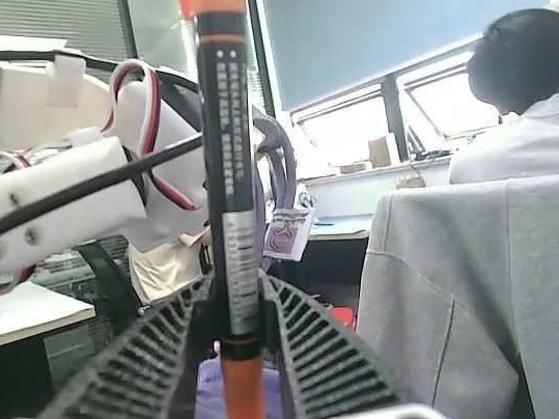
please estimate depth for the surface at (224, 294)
~130mm

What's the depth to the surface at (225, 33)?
~111mm

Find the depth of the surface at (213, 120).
~116mm

